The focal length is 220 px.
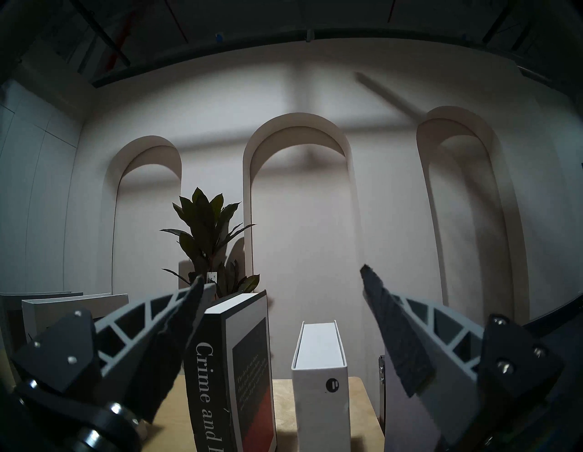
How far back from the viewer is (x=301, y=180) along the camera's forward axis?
175.8cm

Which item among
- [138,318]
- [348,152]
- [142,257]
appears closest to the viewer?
[138,318]

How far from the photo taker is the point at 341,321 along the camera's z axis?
1548 millimetres

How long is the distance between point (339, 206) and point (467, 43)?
2.252 metres

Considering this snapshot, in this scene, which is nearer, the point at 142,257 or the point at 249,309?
the point at 249,309

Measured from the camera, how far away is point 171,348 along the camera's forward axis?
72mm

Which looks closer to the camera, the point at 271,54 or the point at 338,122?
the point at 338,122

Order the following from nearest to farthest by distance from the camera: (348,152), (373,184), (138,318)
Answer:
(138,318) → (373,184) → (348,152)

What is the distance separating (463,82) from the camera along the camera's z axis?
1581 millimetres

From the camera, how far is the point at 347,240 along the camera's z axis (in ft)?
5.388

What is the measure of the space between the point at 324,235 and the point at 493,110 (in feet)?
6.018

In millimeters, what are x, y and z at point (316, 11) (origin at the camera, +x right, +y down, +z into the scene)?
(424, -3308, 2852)

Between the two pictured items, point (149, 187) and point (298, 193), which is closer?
point (298, 193)

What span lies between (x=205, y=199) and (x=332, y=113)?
1138 millimetres

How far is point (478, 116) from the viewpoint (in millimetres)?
1522

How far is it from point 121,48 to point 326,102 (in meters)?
3.470

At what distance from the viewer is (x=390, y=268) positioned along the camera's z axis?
4.585 ft

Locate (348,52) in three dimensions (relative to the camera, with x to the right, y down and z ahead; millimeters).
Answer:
(515, -1508, 1718)

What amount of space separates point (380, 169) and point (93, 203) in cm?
234.3

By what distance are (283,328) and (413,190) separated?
1344 mm

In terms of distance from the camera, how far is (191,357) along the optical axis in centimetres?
18.2

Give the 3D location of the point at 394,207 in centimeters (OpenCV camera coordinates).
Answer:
(71.4, -13.0, 146.1)

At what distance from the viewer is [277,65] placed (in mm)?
1752
